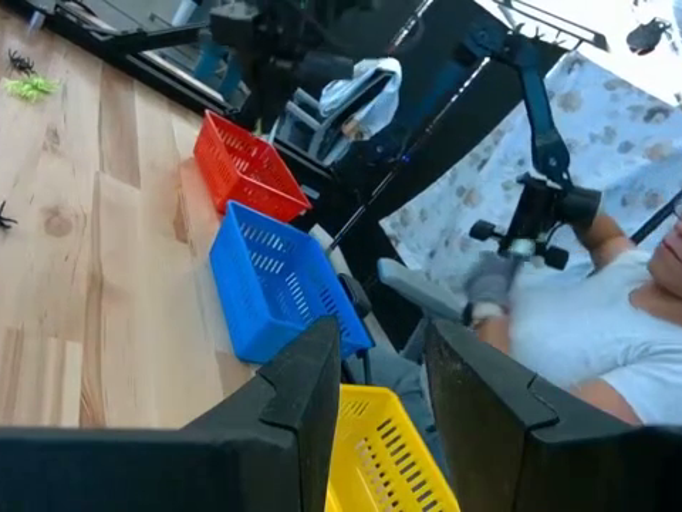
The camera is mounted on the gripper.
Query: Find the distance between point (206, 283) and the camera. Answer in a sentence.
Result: From where the picture was taken, point (206, 283) is about 40.9 centimetres away.
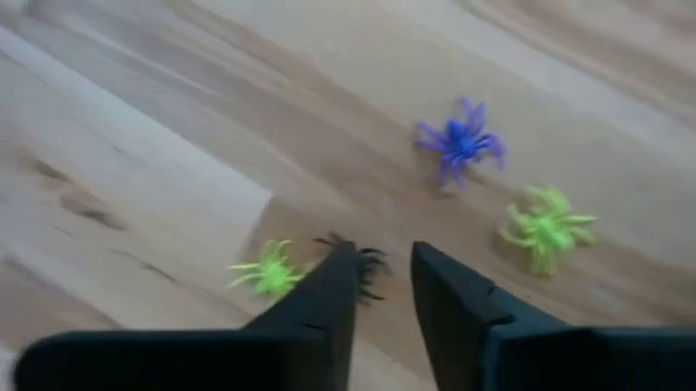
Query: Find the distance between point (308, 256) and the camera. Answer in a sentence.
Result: From where the picture was taken, point (308, 256) is about 14.8 centimetres away.
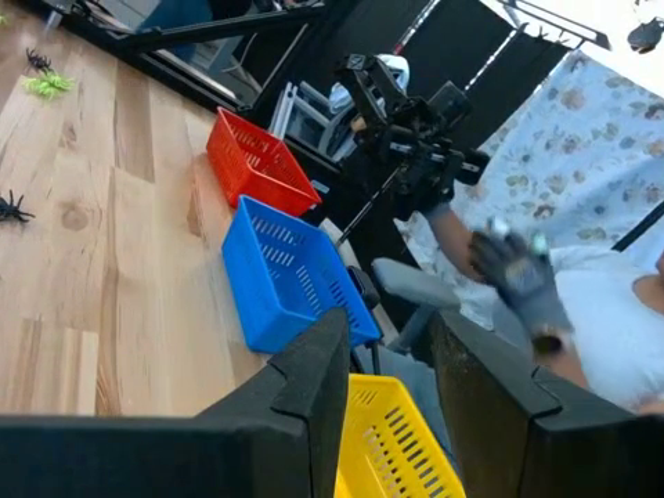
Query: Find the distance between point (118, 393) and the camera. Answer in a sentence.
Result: From where the picture was taken, point (118, 393) is about 26.4 centimetres away.
